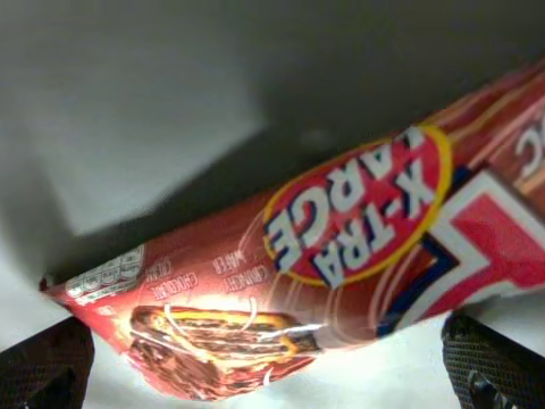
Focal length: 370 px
Find a glossy red snack pack and give the pixel. It may not be in the frame, in which case answer 'not visible'. (357, 238)
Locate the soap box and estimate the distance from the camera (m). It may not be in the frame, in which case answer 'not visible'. not visible
In this image, is the point at (441, 326) over 0.04 m away from the camera? Return a boolean. True
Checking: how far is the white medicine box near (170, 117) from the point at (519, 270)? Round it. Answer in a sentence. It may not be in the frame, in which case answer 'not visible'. not visible
